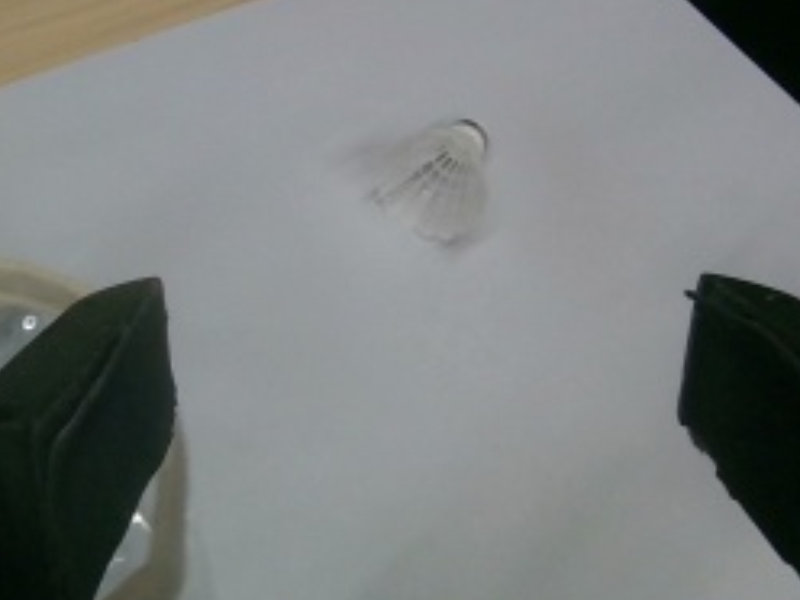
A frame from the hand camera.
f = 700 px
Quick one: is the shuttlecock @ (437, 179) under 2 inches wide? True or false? False.
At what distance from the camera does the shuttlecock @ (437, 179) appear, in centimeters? About 41.4 centimeters.
